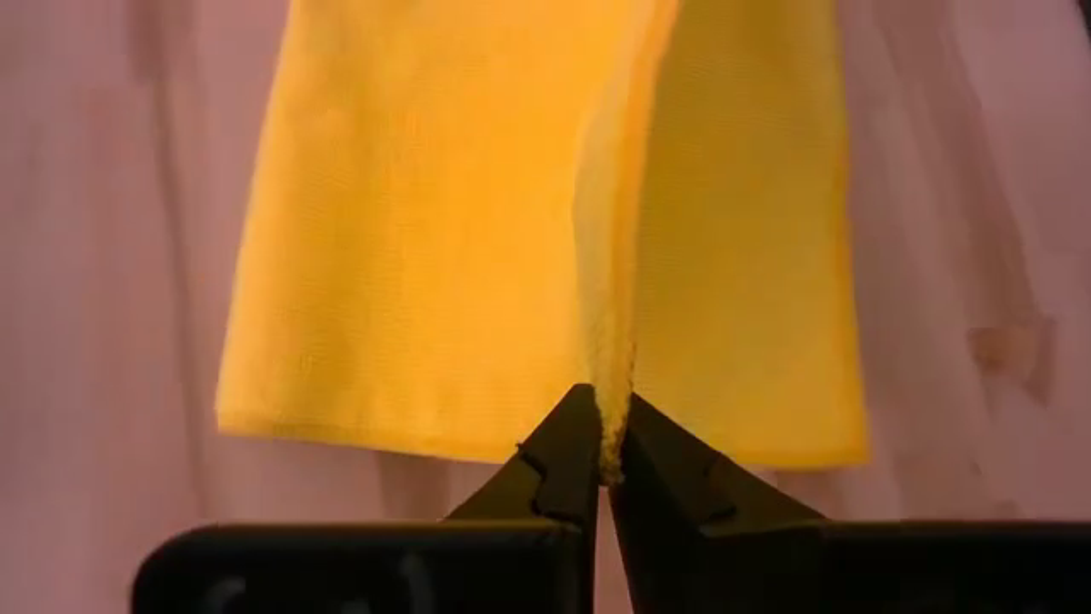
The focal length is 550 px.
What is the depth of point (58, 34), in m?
0.18
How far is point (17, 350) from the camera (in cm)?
16.7
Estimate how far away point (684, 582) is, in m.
0.06
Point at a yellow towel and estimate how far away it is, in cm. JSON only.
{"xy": [449, 290], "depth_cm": 17.8}
